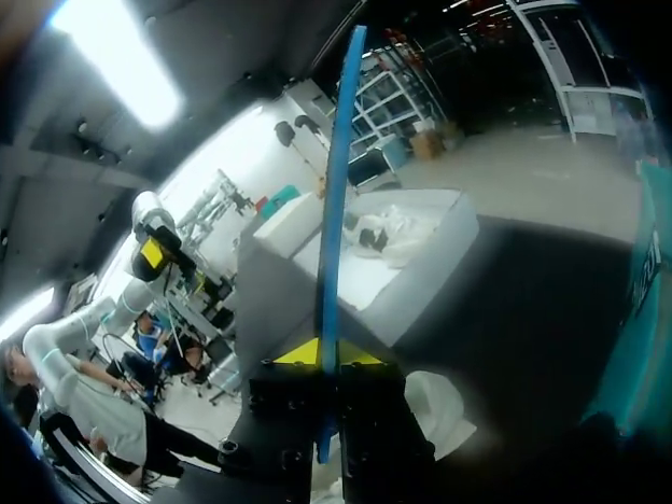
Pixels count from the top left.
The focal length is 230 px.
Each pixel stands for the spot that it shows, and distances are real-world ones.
The distance of pixel (223, 147) from pixel (268, 86) is about 1.6 m.
Comparing pixel (441, 157) with pixel (268, 86), the object at greater depth is pixel (268, 86).
Between pixel (287, 138) and pixel (196, 424), the lens is nearest to pixel (196, 424).
The segment joining pixel (441, 157) and pixel (196, 424) has a length of 4.5 m.
